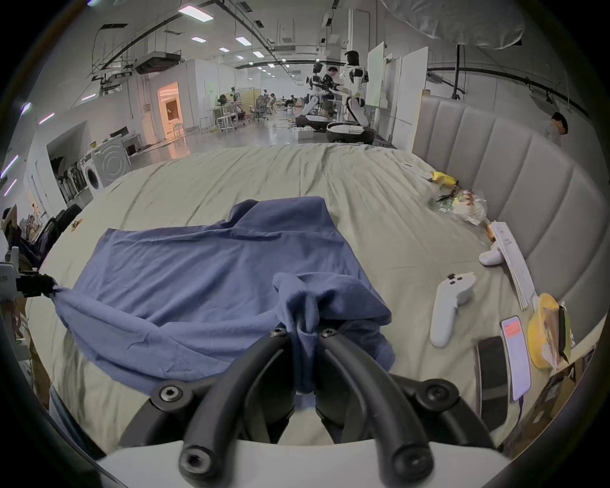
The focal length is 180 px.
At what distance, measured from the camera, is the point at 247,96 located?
4.672m

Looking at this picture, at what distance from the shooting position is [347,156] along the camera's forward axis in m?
0.652

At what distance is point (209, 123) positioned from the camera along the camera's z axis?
15.694ft

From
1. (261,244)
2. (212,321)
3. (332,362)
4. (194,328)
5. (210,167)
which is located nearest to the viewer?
(332,362)

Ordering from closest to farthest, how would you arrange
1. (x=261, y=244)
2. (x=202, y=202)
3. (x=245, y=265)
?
1. (x=245, y=265)
2. (x=261, y=244)
3. (x=202, y=202)

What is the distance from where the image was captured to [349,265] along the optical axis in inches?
10.58

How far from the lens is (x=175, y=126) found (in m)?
4.329

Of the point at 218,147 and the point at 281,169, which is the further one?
the point at 218,147

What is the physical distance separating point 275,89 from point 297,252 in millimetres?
6962

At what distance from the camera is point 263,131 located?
3728 millimetres

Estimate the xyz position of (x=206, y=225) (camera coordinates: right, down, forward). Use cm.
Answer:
(-19.9, -3.9, 32.9)

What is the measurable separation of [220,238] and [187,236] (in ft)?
0.233

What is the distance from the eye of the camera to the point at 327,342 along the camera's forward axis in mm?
77

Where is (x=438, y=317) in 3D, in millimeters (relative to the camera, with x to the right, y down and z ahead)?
(186, 102, 194)

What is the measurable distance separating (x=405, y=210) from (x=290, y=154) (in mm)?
490

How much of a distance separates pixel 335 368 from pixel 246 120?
669.0 cm

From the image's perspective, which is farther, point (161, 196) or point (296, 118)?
point (296, 118)

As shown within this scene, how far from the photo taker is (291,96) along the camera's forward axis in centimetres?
486.3

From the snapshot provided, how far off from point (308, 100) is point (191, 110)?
181.86 inches

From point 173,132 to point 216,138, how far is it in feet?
9.282

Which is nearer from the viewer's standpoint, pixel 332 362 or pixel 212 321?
pixel 332 362

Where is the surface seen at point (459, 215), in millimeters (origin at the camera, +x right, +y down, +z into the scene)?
(425, -79, 374)

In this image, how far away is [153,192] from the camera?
0.476 m
